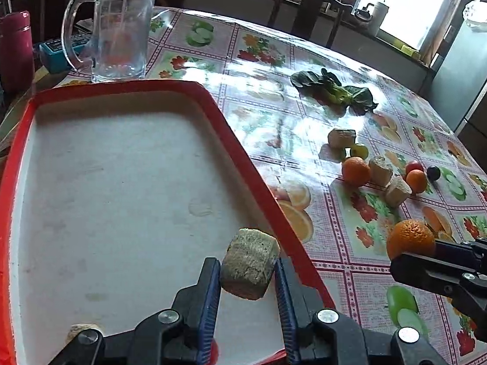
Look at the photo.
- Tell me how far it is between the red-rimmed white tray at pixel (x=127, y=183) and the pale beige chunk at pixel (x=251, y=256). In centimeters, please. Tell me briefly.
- Straight line: 14.8 centimeters.
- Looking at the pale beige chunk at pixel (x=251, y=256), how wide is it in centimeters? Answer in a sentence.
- I'd say 2.2 centimeters.
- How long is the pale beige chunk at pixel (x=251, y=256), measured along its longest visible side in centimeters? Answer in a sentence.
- It's about 3.1 centimeters long.
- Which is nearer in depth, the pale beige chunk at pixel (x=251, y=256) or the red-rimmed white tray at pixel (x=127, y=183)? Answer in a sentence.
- The pale beige chunk sits closer.
